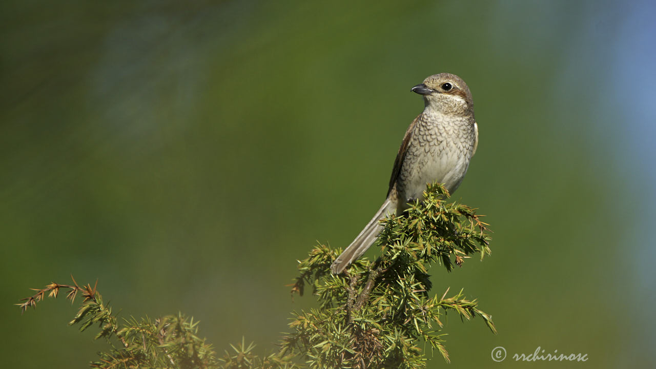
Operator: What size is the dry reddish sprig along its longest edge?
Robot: about 54 mm
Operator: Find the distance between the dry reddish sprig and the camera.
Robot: about 346 mm
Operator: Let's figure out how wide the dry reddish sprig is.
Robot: about 15 mm
